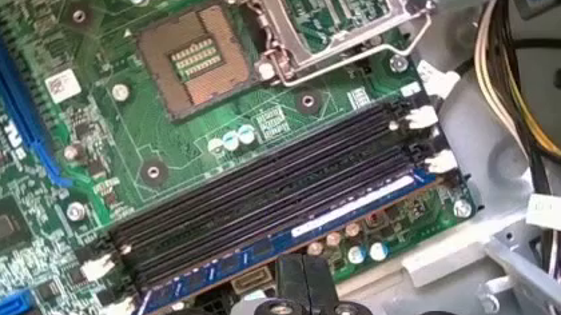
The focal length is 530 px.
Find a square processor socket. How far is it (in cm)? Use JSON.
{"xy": [191, 52], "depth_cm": 23.1}
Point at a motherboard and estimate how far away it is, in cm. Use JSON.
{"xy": [132, 83], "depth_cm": 23.2}
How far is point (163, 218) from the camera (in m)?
0.231
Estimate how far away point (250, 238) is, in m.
0.232
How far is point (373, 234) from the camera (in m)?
0.240
